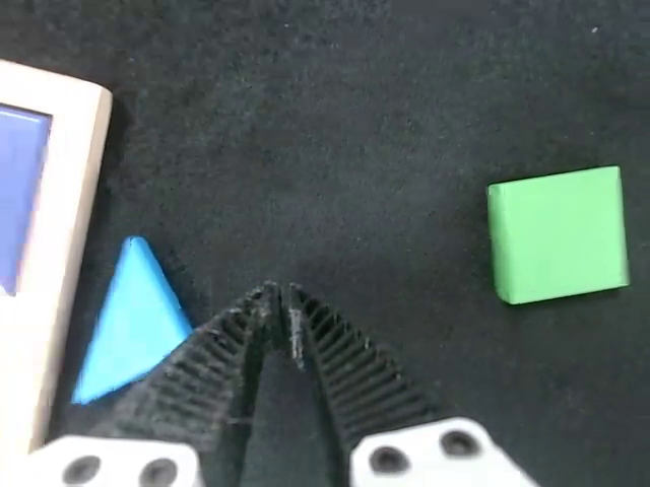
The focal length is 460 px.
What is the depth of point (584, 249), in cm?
13.2
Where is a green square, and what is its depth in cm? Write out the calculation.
Location: (558, 235)
Edges: (549, 175), (567, 297)
Size in the image = sqrt((567 - 549)^2 + (297 - 175)^2) = 123 px
True size ≈ 3.5 cm
Depth = focal length * true size / size in the image = 460 * 3.5 / 123 = 13.1 cm
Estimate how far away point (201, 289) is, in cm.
13.3
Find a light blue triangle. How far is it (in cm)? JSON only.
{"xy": [130, 322], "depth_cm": 12.5}
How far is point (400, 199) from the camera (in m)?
0.136
